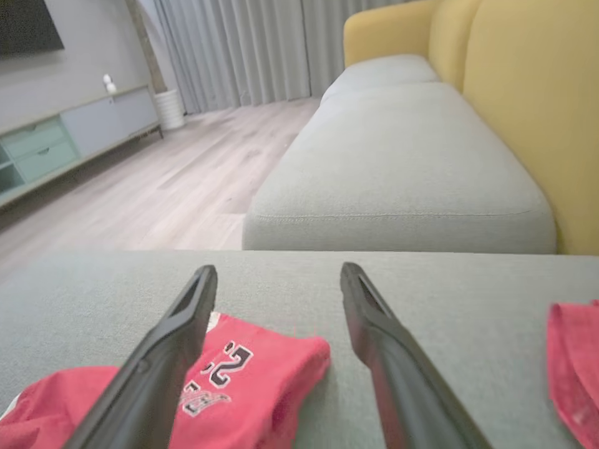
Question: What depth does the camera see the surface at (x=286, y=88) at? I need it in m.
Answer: 3.624 meters

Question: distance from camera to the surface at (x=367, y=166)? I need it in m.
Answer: 0.663 meters

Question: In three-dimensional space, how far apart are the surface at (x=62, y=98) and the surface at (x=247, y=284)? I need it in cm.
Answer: 288.5 centimeters

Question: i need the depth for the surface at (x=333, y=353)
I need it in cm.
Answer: 26.3 centimeters

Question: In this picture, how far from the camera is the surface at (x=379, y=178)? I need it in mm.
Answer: 620 millimeters

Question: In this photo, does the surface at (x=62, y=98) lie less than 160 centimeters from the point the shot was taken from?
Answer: no

